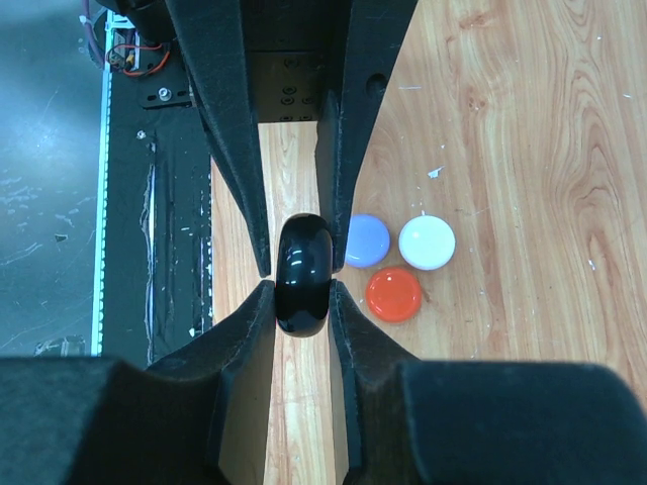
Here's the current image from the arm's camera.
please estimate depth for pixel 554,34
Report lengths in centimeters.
About 38.4 centimetres
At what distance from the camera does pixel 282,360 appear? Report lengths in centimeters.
About 36.8 centimetres
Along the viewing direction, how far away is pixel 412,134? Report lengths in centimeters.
About 38.8 centimetres
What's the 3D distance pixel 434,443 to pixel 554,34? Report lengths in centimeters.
About 47.1 centimetres
